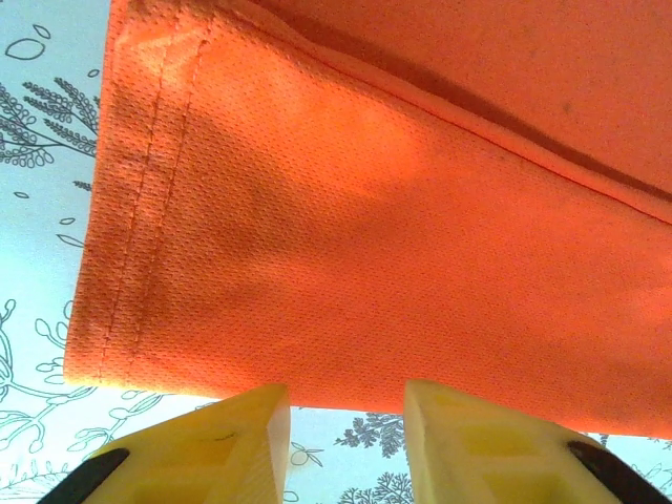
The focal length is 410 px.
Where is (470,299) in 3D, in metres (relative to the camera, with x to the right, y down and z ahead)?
(0.049, 0.018, 0.152)

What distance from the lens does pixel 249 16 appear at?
0.310 ft

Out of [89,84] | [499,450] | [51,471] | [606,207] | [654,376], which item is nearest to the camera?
[499,450]

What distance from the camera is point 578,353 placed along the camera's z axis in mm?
175

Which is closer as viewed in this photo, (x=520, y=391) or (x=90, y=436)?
(x=90, y=436)

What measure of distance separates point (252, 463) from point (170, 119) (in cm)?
7.7

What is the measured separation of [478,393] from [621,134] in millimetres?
115

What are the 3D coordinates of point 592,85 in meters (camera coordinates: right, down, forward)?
(0.094, -0.062, 0.150)

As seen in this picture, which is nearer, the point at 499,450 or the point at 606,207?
the point at 499,450

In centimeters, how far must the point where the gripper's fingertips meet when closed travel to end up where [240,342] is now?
4.2

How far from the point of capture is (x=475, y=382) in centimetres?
15.8

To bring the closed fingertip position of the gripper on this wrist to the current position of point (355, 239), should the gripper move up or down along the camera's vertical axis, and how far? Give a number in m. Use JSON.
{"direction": "up", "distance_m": 0.038}

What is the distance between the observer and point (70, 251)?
0.117 m

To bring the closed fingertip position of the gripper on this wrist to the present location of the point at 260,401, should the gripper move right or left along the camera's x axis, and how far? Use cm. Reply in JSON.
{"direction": "left", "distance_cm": 1.7}

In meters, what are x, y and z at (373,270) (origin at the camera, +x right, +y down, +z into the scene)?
(0.011, 0.006, 0.134)

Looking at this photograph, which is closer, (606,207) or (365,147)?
(365,147)

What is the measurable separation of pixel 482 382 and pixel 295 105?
4.86 inches

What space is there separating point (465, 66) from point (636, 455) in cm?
21.4

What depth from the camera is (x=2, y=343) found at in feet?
0.389

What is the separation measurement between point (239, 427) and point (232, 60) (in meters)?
0.080

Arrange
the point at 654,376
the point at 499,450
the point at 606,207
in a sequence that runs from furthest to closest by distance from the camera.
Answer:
the point at 654,376, the point at 606,207, the point at 499,450

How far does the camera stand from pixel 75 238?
11.7 centimetres

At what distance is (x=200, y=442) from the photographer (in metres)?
0.072

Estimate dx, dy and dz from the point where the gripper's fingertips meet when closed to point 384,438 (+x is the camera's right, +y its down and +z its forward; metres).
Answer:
(0.016, 0.040, 0.070)

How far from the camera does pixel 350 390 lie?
0.140m

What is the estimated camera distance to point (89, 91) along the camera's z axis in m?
0.109

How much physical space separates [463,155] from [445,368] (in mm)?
77
